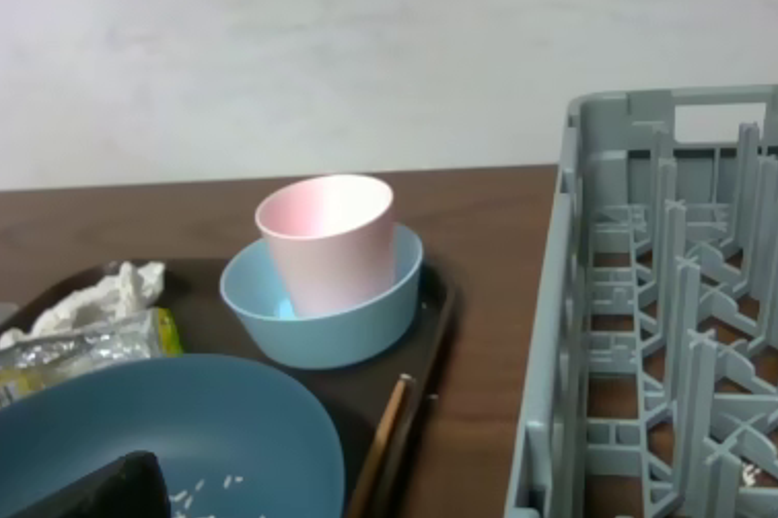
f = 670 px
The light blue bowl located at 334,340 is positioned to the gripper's left.
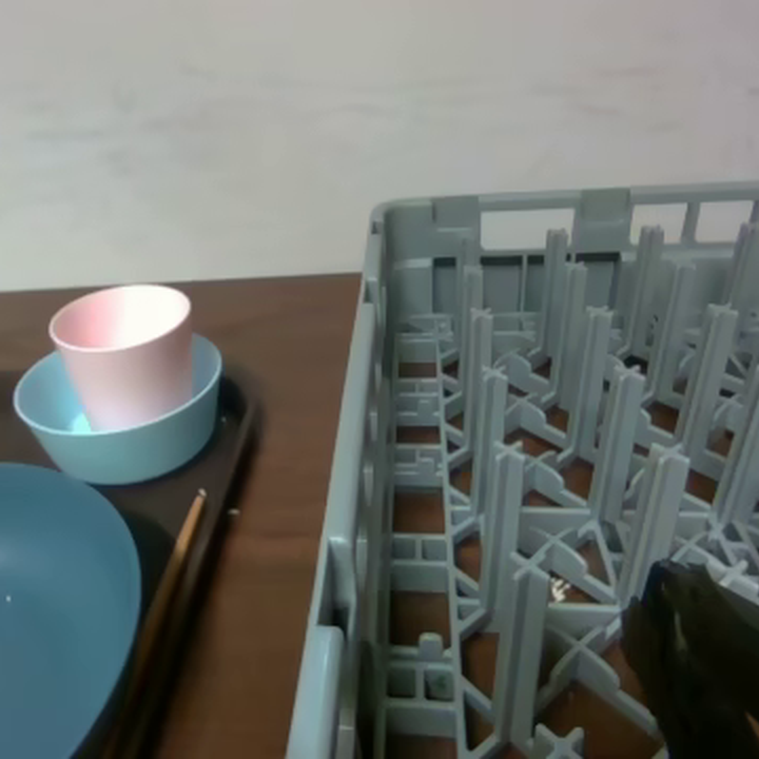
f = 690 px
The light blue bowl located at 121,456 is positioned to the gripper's left.
